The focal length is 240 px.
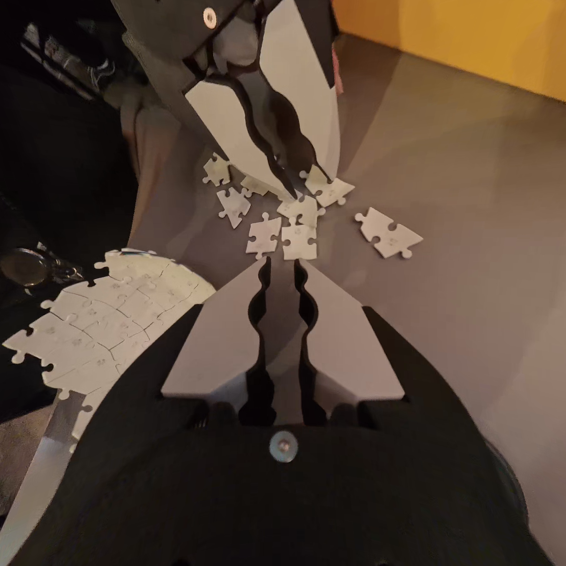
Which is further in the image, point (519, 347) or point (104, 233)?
point (104, 233)

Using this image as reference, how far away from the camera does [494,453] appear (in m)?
0.13

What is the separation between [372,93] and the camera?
18.3 cm

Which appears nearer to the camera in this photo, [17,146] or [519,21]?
[519,21]

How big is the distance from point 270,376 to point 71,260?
213mm

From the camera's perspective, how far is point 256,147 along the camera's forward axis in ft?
0.50

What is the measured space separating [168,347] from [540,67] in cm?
23.5

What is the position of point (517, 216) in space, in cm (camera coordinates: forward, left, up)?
(14.2, -14.0, 4.0)

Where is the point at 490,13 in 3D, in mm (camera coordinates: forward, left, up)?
(125, -109, 142)

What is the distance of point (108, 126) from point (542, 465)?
17.55 inches

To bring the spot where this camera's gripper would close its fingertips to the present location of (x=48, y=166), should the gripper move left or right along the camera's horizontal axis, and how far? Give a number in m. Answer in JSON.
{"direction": "left", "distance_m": 0.197}

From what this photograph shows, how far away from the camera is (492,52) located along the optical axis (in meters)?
0.14

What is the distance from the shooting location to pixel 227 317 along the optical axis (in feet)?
0.29

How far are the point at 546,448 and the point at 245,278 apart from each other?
0.18 m

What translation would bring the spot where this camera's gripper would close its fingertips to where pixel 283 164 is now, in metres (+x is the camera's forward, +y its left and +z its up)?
(0.051, 0.000, 0.087)

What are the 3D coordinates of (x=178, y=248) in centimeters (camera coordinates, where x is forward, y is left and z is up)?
(23.5, 10.3, 3.4)

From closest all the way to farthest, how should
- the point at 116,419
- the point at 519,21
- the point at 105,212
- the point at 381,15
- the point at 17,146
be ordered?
the point at 116,419 < the point at 519,21 < the point at 381,15 < the point at 17,146 < the point at 105,212

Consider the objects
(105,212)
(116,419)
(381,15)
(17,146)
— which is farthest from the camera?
(105,212)

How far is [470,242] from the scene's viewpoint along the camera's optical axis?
149 mm

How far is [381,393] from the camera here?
2.52 inches

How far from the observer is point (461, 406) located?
61 millimetres

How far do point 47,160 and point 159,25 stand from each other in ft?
0.54

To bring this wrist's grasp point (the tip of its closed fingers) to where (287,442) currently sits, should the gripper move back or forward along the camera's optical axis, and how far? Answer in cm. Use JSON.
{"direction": "back", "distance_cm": 10.1}

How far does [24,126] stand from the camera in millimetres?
192

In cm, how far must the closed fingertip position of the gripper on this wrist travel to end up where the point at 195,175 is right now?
15.4

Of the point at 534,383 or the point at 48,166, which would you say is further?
the point at 48,166

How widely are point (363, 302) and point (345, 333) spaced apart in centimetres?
9.2
